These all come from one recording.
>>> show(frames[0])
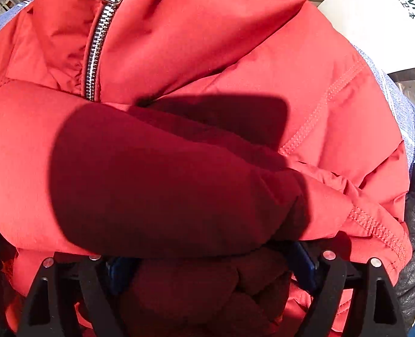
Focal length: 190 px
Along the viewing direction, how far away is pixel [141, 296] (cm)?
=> 6.2 cm
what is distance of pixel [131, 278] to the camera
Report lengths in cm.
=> 7.2 cm
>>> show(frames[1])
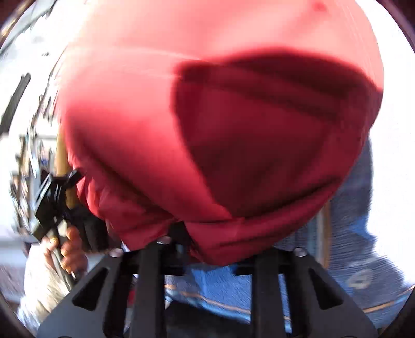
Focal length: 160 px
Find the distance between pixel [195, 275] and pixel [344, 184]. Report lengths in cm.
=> 24.8 cm
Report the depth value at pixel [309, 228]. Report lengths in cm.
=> 13.6 cm
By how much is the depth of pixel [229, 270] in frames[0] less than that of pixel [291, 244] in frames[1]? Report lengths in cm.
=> 7.4 cm
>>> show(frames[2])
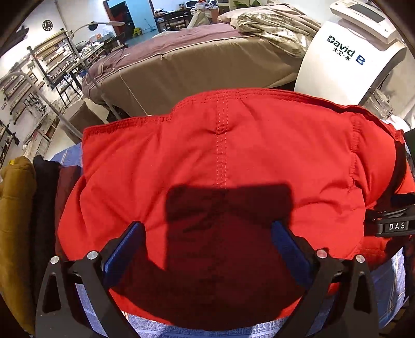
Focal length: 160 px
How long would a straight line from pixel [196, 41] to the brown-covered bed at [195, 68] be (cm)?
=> 18.5 cm
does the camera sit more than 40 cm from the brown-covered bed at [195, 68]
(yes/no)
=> Yes
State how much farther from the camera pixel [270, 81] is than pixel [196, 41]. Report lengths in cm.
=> 30.1 cm
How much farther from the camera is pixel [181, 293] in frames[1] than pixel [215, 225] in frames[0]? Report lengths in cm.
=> 16.8 cm
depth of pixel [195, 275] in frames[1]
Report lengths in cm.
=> 22.2 cm
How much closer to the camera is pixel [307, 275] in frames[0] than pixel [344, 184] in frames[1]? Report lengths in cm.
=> 5.1 cm
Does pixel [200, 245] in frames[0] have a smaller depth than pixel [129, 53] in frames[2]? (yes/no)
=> Yes
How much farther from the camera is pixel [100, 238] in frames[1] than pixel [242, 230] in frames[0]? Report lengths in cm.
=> 33.4 cm
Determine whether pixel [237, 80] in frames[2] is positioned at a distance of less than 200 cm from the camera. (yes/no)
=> Yes
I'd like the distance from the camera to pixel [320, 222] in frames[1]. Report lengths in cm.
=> 13.0 cm
